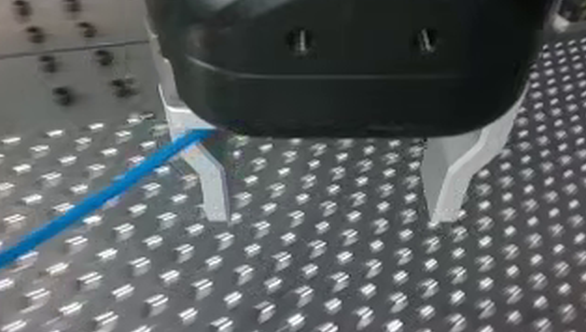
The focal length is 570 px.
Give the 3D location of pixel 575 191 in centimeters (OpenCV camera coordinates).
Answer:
(17.4, 1.6, 35.2)

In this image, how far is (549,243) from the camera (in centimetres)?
31.1

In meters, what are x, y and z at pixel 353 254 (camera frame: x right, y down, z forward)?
(0.029, 0.043, 0.271)

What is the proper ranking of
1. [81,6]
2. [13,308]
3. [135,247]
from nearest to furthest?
[13,308] → [135,247] → [81,6]

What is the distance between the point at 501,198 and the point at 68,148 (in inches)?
9.35

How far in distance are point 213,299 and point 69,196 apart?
8.3cm

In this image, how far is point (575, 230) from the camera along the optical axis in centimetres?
32.5

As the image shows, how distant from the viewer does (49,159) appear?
0.270 meters

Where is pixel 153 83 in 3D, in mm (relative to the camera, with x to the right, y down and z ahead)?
(-81, -48, 331)

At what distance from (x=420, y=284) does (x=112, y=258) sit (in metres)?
0.141

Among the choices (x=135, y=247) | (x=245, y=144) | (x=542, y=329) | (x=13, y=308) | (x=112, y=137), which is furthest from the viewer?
(x=245, y=144)

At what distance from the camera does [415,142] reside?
0.347 metres

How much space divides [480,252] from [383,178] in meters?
0.064

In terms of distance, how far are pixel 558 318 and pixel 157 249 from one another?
0.193 meters

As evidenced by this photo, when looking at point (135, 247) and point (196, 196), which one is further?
point (196, 196)

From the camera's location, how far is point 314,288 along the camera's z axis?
0.251 m

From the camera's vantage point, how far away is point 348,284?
10.14 inches

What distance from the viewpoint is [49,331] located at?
0.209 meters

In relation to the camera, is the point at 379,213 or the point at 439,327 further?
the point at 379,213

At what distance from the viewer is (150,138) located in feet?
0.969

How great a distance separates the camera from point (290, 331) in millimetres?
233

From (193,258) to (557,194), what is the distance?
0.226m

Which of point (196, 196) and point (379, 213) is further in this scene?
point (379, 213)
